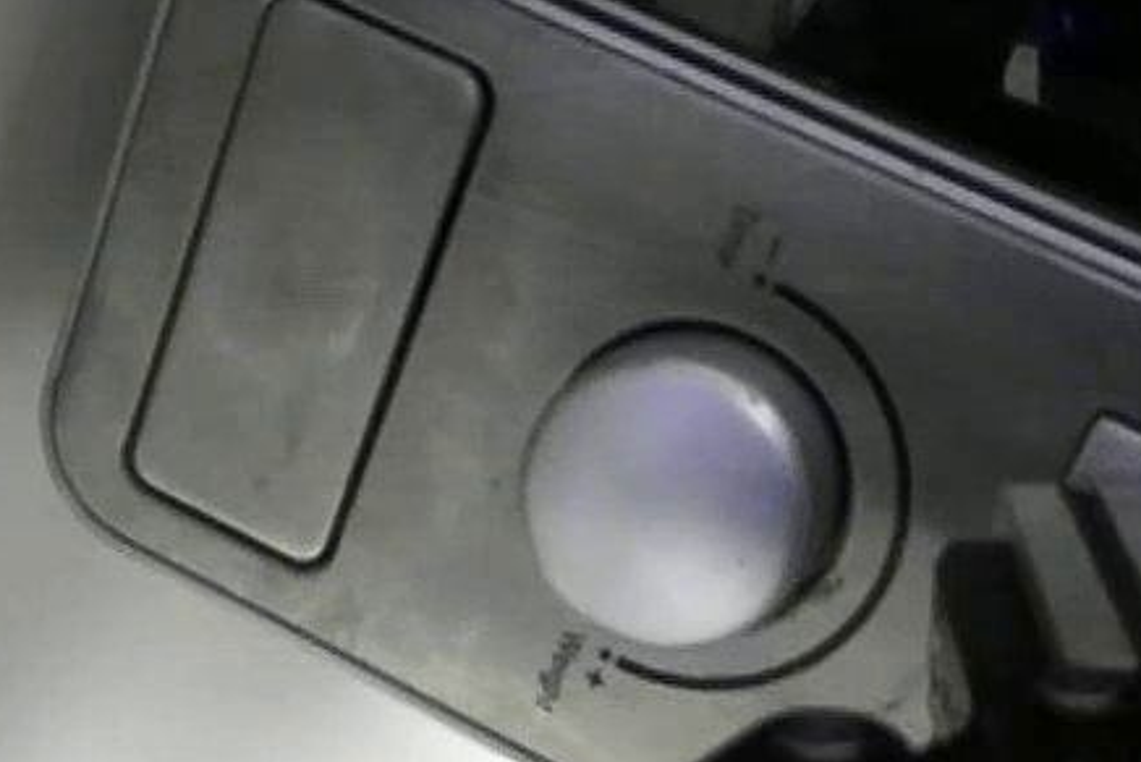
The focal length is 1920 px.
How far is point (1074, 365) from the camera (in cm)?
18.5
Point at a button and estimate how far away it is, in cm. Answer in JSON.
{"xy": [1121, 451], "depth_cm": 18.4}
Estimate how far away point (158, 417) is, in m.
0.22
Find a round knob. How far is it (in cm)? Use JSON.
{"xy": [684, 488], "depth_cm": 18.9}
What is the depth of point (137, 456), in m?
0.22
